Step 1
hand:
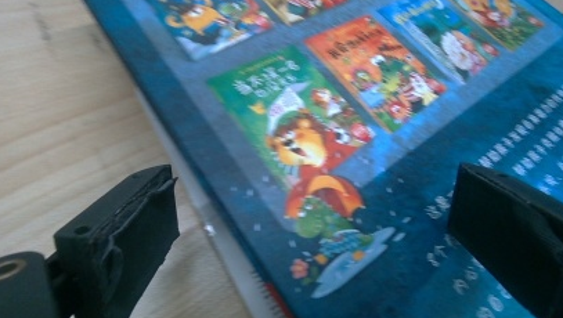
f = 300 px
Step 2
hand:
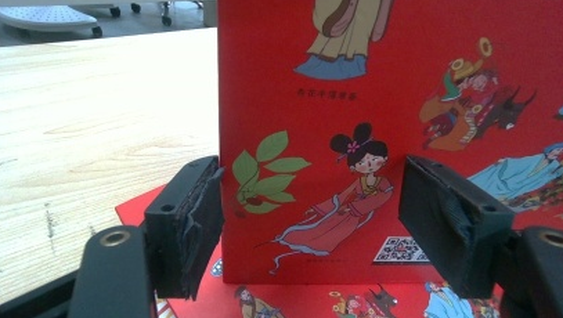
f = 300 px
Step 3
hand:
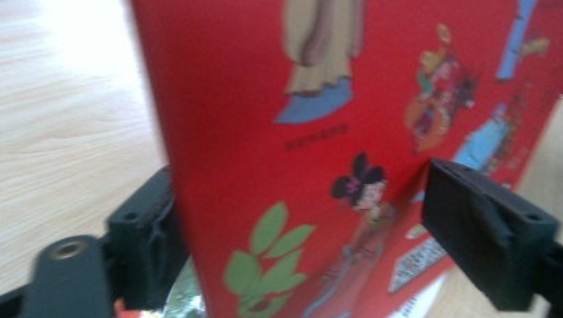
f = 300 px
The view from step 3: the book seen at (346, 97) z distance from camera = 70 mm.
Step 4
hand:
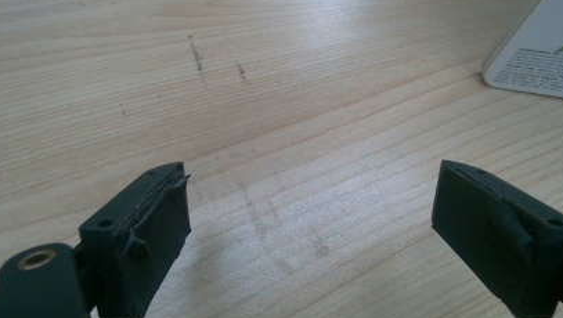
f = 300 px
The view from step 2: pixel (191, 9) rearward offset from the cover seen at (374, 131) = 2023 mm.
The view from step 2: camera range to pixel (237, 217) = 115 mm.
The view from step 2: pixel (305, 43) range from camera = 78 mm.
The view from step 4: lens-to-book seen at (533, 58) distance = 154 mm.
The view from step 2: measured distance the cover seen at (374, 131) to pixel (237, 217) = 59 mm.
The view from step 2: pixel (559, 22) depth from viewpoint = 81 mm.
